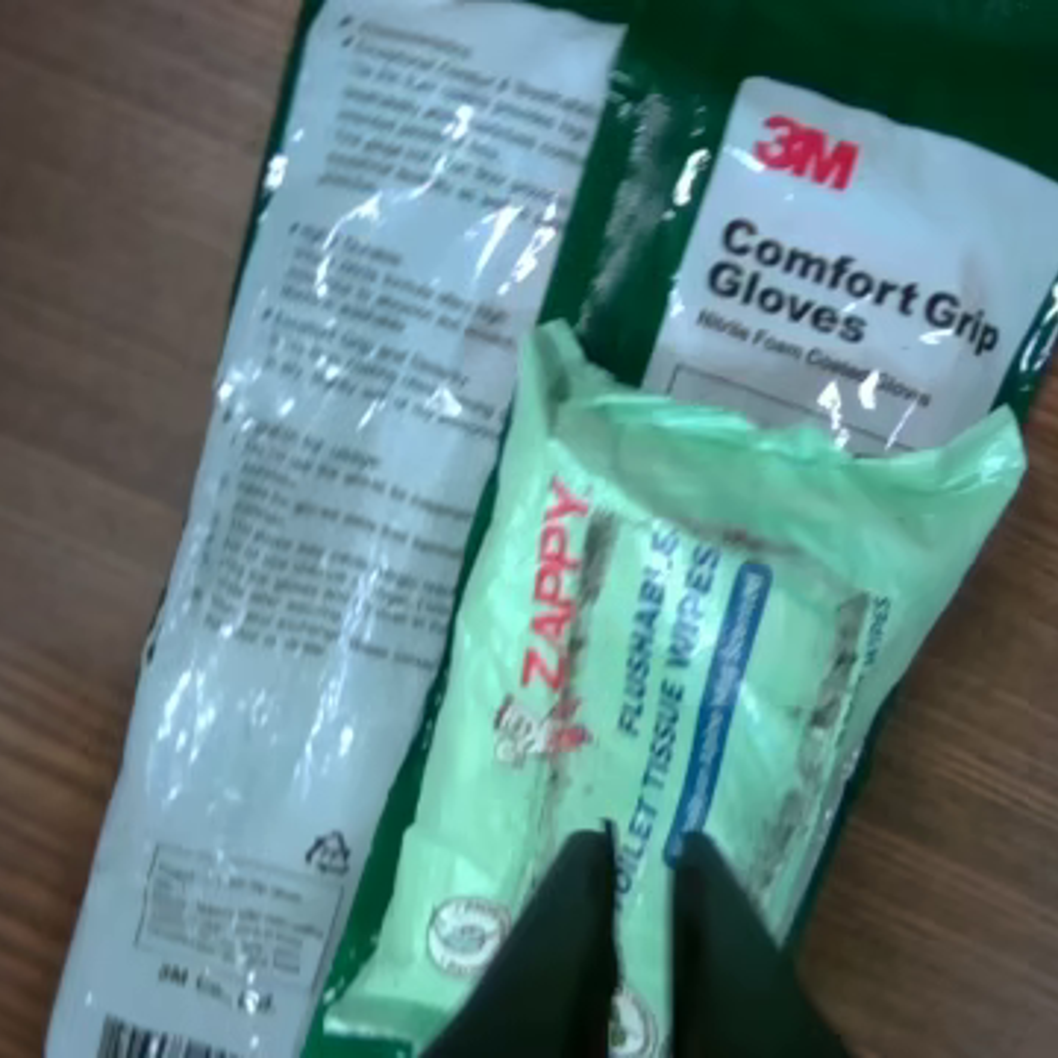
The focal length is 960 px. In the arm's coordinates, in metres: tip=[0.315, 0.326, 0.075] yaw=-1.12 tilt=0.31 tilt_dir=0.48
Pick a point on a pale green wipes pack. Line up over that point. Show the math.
Pale green wipes pack: at (721, 562)
Where the gripper would land: (647, 731)
Gap right in the image ~ 0.010 m
Gap up in the image ~ 0.026 m
Image right, in the arm's axes = (cos(yaw), sin(yaw)) = (cos(-1.12), sin(-1.12)) = (0.436, -0.900)
Image up, in the arm's axes = (-sin(yaw), cos(yaw)) = (0.900, 0.436)
Move = gap right * image right + gap up * image up = 0.010 * (0.436, -0.900) + 0.026 * (0.900, 0.436) = (0.028, 0.002) m
New position = tip + move = (0.315, 0.326) + (0.028, 0.002) = (0.343, 0.328) m
Length of the move = sqrt(0.028**2 + 0.002**2) = 0.028 m
Lined up already (within 0.02 m)? 0.028 >= 0.02, so no
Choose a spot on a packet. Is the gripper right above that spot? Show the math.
Packet: at (433, 133)
Where the gripper would land: (647, 731)
Gap right in the image ~ -0.037 m
Gap up in the image ~ 0.092 m
Image right, in the arm's axes = (cos(yaw), sin(yaw)) = (cos(-1.12), sin(-1.12)) = (0.436, -0.900)
Image up, in the arm's axes = (-sin(yaw), cos(yaw)) = (0.900, 0.436)
Move = gap right * image right + gap up * image up = -0.037 * (0.436, -0.900) + 0.092 * (0.900, 0.436) = (0.067, 0.073) m
New position = tip + move = (0.315, 0.326) + (0.067, 0.073) = (0.382, 0.399) m
Length of the move = sqrt(0.067**2 + 0.073**2) = 0.099 m
Lined up (within 0.02 m)? 0.099 >= 0.02, so no
